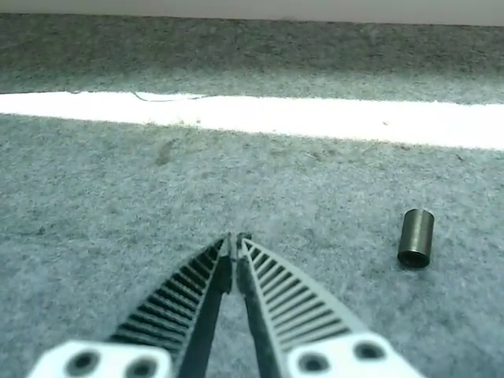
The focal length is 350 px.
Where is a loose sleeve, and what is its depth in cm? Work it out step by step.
Position in the image: (416, 238)
Edge pixels: (412, 268), (418, 209)
Apparent size = sqrt((418 - 412)^2 + (268 - 209)^2) = 59 px
Physical size: about 3.8 cm
Depth = focal length * physical size / apparent size = 350 * 3.8 / 59 = 22.5 cm
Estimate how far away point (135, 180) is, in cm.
25.8
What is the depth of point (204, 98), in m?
0.32
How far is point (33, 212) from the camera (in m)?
0.24
